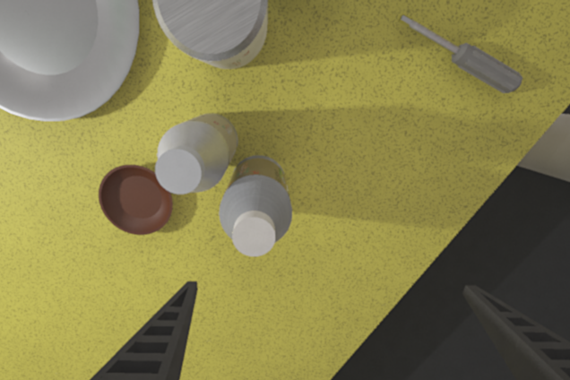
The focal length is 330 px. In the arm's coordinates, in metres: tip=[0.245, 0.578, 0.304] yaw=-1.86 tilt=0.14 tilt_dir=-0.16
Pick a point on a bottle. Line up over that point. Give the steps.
Bottle: pixel (256, 205)
Going straight down, the gripper lands at: (291, 164)
Gap right in the image ≈ -0.034 m
Gap up in the image ≈ -0.005 m
Image right, in the arm's axes = (cos(yaw), sin(yaw)) = (cos(-1.86), sin(-1.86)) = (-0.285, -0.958)
Image up, in the arm's axes = (-sin(yaw), cos(yaw)) = (0.958, -0.285)
Move = gap right × image right + gap up × image up = -0.034 × (-0.285, -0.958) + (-0.005) × (0.958, -0.285) = (0.005, 0.034) m
Goal = tip + move = (0.245, 0.578) + (0.005, 0.034) = (0.250, 0.612) m
Length of the move = √(0.005² + 0.034²) = 0.034 m
Lined up already (within 0.02 m)? 0.034 ≥ 0.02, so no
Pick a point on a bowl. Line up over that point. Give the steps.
Bowl: pixel (134, 200)
Going straight down, the gripper lands at: (291, 164)
Gap right in the image ≈ -0.174 m
Gap up in the image ≈ -0.042 m
Image right, in the arm's axes = (cos(yaw), sin(yaw)) = (cos(-1.86), sin(-1.86)) = (-0.285, -0.958)
Image up, in the arm's axes = (-sin(yaw), cos(yaw)) = (0.958, -0.285)
Move = gap right × image right + gap up × image up = -0.174 × (-0.285, -0.958) + (-0.042) × (0.958, -0.285) = (0.009, 0.179) m
Goal = tip + move = (0.245, 0.578) + (0.009, 0.179) = (0.254, 0.757) m
Length of the move = √(0.009² + 0.179²) = 0.179 m
Lined up already (within 0.02 m)? 0.179 ≥ 0.02, so no
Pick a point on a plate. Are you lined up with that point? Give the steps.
Plate: pixel (37, 50)
Going straight down, the gripper lands at: (291, 164)
Gap right in the image ≈ -0.250 m
Gap up in the image ≈ 0.108 m
Image right, in the arm's axes = (cos(yaw), sin(yaw)) = (cos(-1.86), sin(-1.86)) = (-0.285, -0.958)
Image up, in the arm's axes = (-sin(yaw), cos(yaw)) = (0.958, -0.285)
Move = gap right × image right + gap up × image up = -0.250 × (-0.285, -0.958) + 0.108 × (0.958, -0.285) = (0.175, 0.209) m
Goal = tip + move = (0.245, 0.578) + (0.175, 0.209) = (0.420, 0.787) m
Length of the move = √(0.175² + 0.209²) = 0.273 m
Lined up (within 0.02 m)? 0.273 ≥ 0.02, so no
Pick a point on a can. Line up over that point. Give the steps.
Can: pixel (215, 29)
Going straight down, the gripper lands at: (291, 164)
Gap right in the image ≈ -0.062 m
Gap up in the image ≈ 0.111 m
Image right, in the arm's axes = (cos(yaw), sin(yaw)) = (cos(-1.86), sin(-1.86)) = (-0.285, -0.958)
Image up, in the arm's axes = (-sin(yaw), cos(yaw)) = (0.958, -0.285)
Move = gap right × image right + gap up × image up = -0.062 × (-0.285, -0.958) + 0.111 × (0.958, -0.285) = (0.124, 0.028) m
Goal = tip + move = (0.245, 0.578) + (0.124, 0.028) = (0.369, 0.606) m
Length of the move = √(0.124² + 0.028²) = 0.127 m
Lined up already (within 0.02 m)? 0.127 ≥ 0.02, so no
